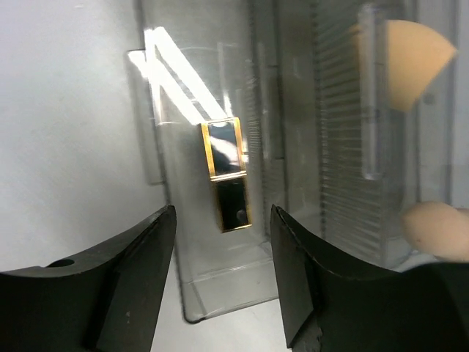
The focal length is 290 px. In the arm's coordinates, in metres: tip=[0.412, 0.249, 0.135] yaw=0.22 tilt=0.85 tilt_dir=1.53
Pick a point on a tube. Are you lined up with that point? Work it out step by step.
Tube: pixel (227, 176)
Spot straight below the gripper: (191, 188)
Error right in the picture ≈ 0.012 m
Error up in the picture ≈ 0.017 m
Picture right, in the arm's axes = (cos(yaw), sin(yaw)) = (cos(0.22), sin(0.22)) = (0.976, 0.218)
Picture up, in the arm's axes = (-sin(yaw), cos(yaw)) = (-0.218, 0.976)
Move = error right × picture right + error up × picture up = 0.012 × (0.976, 0.218) + 0.017 × (-0.218, 0.976) = (0.008, 0.019) m
Goal = tip + move = (0.412, 0.249) + (0.008, 0.019) = (0.420, 0.268) m
Length of the move = √(0.008² + 0.019²) = 0.021 m
Lined up (within 0.02 m)? 0.021 ≥ 0.02, so no
